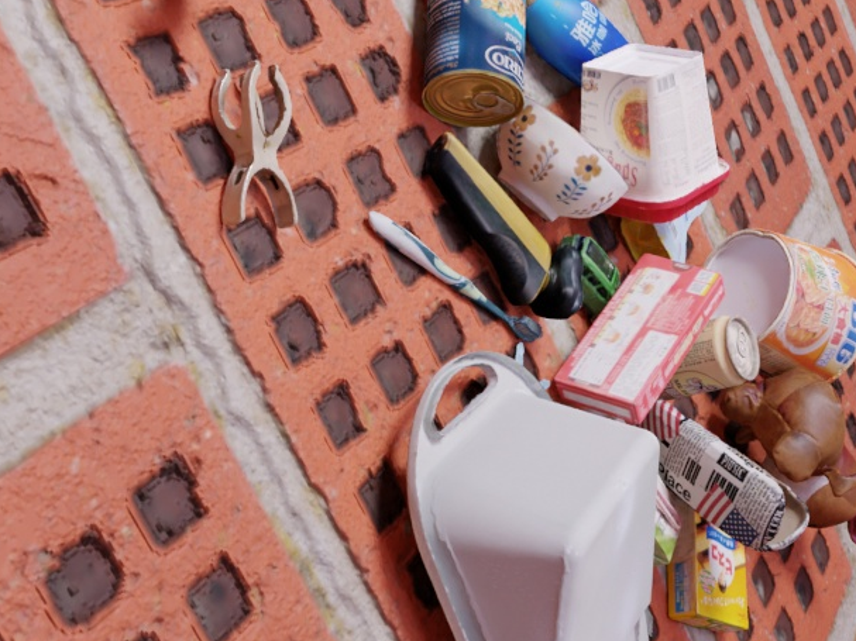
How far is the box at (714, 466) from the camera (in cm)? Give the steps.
Edge pixels: (640, 424), (797, 538)
True size parallel to the image plane: about 15.6 cm
Size in pixels = sqrt((797 - 640)^2 + (538 - 424)^2) = 194 px
Focal length: about 1290 px
Depth = focal length * true size / size in pixels = 1290 * 15.6 / 194 = 103.7 cm
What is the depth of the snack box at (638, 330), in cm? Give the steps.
Edge pixels: (692, 265), (591, 411)
True size parallel to the image plane: about 14.2 cm
Size in pixels = sqrt((692 - 591)^2 + (411 - 265)^2) = 178 px
Depth = focal length * true size / size in pixels = 1290 * 14.2 / 178 = 102.9 cm
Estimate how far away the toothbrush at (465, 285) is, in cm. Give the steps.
Edge pixels: (368, 214), (538, 339)
True size parallel to the image plane: about 15.2 cm
Size in pixels = sqrt((538 - 368)^2 + (339 - 214)^2) = 211 px
Depth = focal length * true size / size in pixels = 1290 * 15.2 / 211 = 92.9 cm
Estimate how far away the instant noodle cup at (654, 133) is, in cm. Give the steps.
Edge pixels: (654, 45), (654, 223)
True size parallel to the image plane: about 15.0 cm
Size in pixels = 223 - 45 = 178 px
Depth = focal length * true size / size in pixels = 1290 * 15.0 / 178 = 108.7 cm
